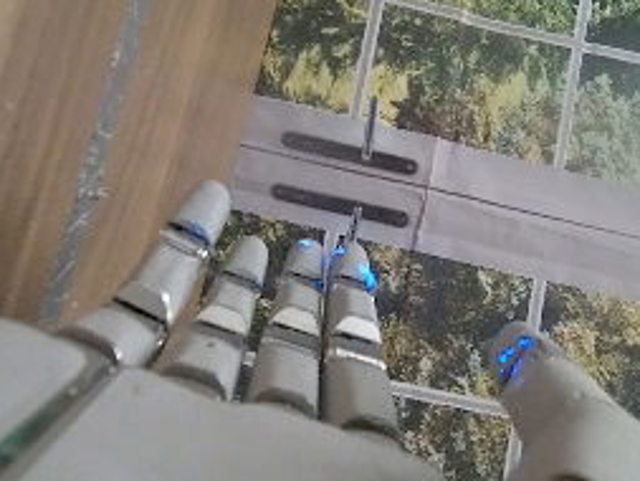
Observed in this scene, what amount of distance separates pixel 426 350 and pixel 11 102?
38.3cm

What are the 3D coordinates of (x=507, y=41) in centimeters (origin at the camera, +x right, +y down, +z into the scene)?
(17.9, -17.2, 52.8)

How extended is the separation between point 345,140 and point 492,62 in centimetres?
15.6

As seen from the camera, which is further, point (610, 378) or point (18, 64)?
point (610, 378)

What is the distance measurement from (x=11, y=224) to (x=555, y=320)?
0.439m

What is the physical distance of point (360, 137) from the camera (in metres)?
0.514

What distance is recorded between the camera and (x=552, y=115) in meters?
0.518

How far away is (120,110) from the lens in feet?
0.852

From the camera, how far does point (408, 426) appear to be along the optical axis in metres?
0.485

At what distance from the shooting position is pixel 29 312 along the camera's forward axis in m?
0.221

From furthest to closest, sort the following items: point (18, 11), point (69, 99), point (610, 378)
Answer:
point (610, 378) > point (69, 99) > point (18, 11)

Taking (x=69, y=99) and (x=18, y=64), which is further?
(x=69, y=99)

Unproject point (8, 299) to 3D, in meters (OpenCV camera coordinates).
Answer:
(-0.106, 0.020, 0.207)

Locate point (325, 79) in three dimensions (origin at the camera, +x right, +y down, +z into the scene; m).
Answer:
(0.008, -0.134, 0.524)

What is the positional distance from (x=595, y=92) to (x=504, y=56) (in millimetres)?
92

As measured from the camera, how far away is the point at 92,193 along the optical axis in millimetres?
252

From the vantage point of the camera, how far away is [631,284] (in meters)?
0.497

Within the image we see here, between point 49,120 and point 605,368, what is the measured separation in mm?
475

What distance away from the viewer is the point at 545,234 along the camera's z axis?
19.82 inches

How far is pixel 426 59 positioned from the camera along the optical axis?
526mm

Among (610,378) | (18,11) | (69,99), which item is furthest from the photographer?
(610,378)

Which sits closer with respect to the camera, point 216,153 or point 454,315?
point 216,153

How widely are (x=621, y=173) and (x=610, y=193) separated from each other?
0.068 feet
